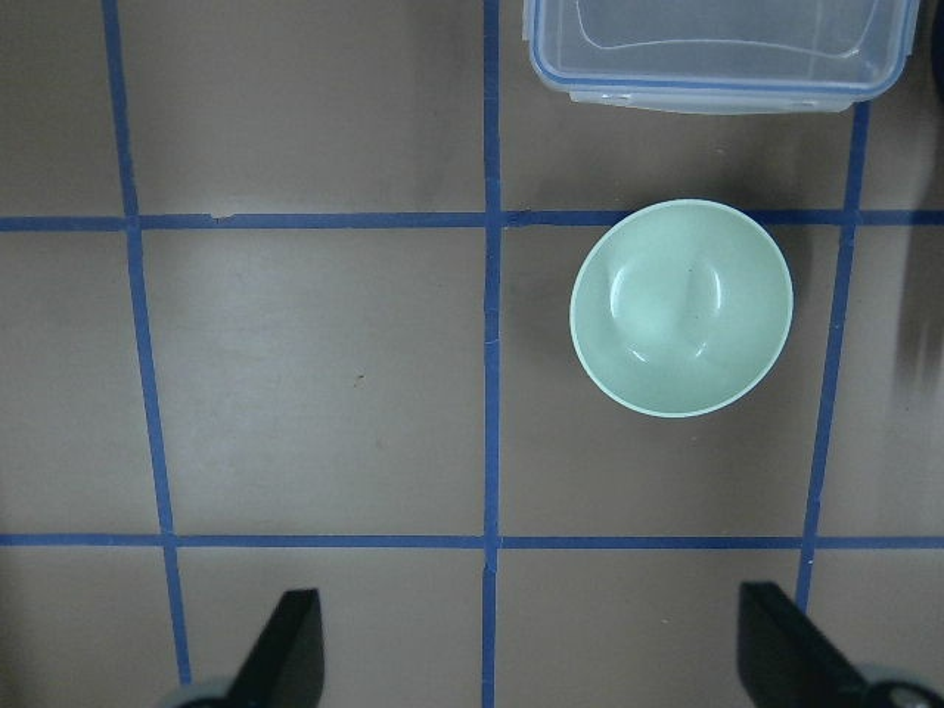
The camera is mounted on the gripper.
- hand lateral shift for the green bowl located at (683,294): right: 12.9 centimetres
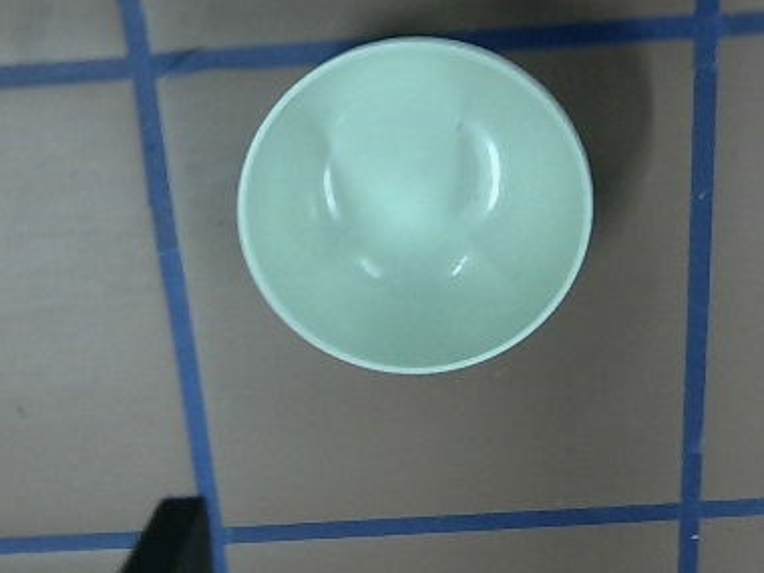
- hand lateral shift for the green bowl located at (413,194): left: 1.6 centimetres
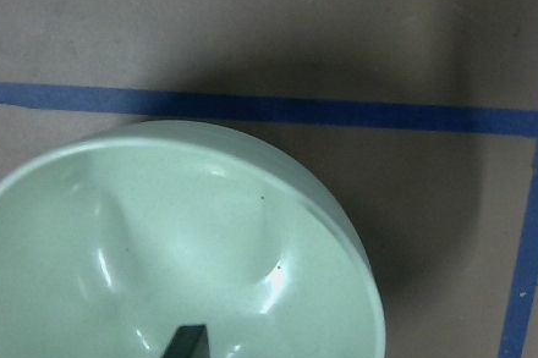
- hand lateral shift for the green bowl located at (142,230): left: 9.0 centimetres
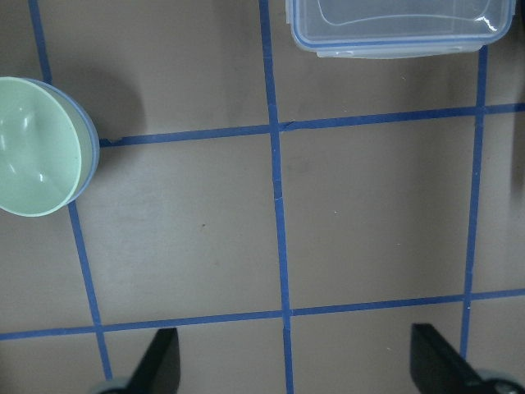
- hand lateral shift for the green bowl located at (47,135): left: 25.2 centimetres
